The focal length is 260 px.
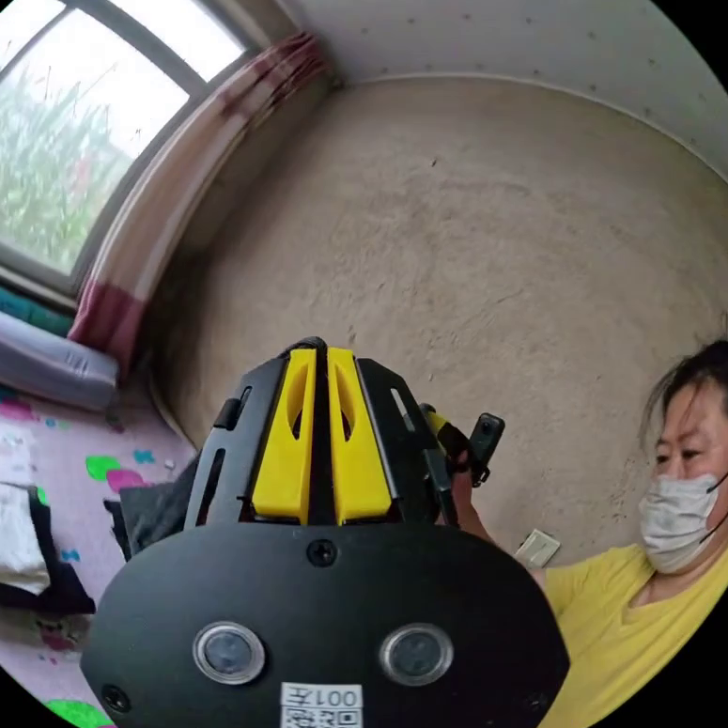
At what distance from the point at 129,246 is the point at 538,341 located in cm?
152.3

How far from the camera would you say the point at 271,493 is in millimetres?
63

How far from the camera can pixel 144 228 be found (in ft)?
2.64

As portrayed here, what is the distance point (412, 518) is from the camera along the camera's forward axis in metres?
0.06

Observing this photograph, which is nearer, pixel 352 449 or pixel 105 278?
pixel 352 449

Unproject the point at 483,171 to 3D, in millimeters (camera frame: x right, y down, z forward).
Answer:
(434, -656, 724)

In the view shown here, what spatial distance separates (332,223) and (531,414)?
0.91 metres

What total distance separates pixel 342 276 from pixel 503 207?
1.893ft

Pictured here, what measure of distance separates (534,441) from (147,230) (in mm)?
1577

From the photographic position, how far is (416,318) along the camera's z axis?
724 mm

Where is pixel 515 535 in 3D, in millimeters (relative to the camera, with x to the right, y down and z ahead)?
(372, 411, 504)

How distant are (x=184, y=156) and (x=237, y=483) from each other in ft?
4.70

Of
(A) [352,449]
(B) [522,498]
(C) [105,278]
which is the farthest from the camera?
(C) [105,278]

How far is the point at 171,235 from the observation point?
930 millimetres

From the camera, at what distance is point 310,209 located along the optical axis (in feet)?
3.23

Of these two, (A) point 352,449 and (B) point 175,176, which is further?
(B) point 175,176

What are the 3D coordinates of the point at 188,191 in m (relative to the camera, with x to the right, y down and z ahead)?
(-0.807, -0.809, 0.894)

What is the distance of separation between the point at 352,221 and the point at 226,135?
0.87m

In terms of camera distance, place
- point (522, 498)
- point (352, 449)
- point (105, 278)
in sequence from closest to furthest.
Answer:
point (352, 449), point (522, 498), point (105, 278)

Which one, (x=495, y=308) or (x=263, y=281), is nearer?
(x=495, y=308)

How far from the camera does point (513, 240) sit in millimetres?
649

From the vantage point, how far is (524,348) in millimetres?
594

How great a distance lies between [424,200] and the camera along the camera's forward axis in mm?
790
